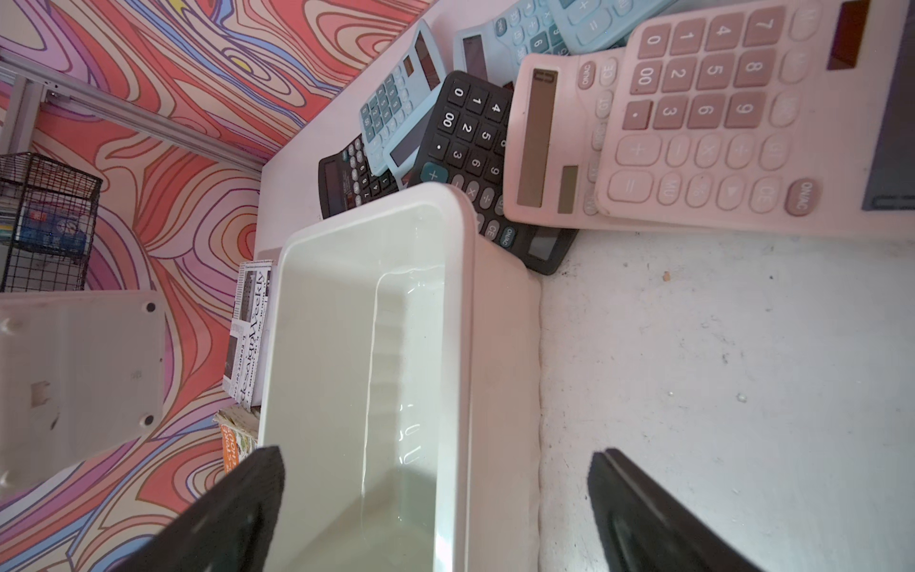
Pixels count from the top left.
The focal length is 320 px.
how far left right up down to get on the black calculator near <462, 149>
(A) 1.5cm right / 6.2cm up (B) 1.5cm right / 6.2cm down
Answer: (A) 1.5cm right / 6.2cm up
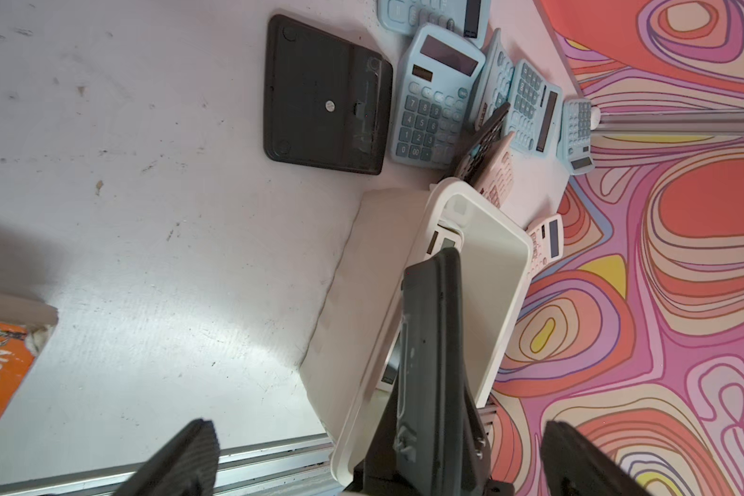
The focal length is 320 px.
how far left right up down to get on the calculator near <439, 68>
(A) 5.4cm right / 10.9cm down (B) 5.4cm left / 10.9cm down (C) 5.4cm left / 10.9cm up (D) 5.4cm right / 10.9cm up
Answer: (D) 5.4cm right / 10.9cm up
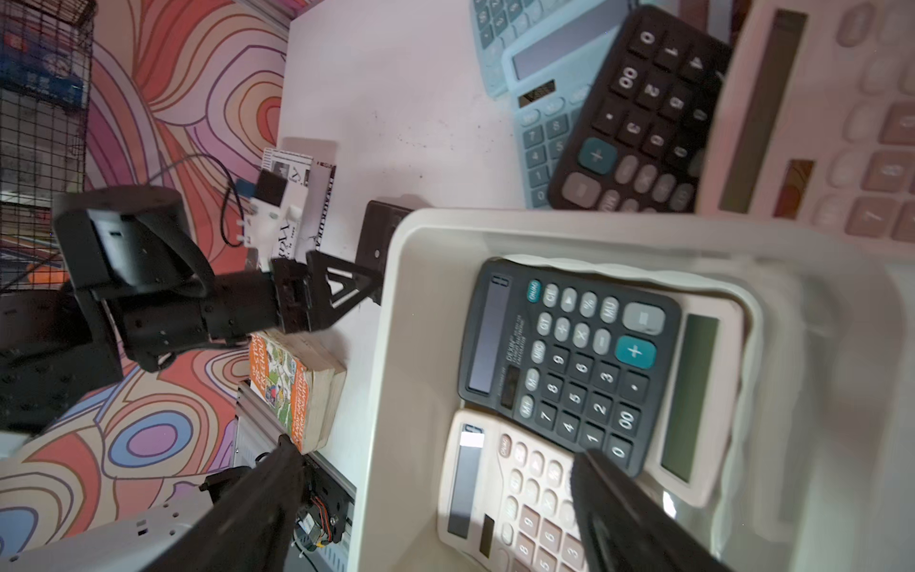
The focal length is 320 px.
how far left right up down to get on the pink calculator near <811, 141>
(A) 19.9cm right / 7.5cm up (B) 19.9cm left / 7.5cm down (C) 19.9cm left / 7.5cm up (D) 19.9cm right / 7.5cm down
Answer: (A) 19.9cm right / 7.5cm up
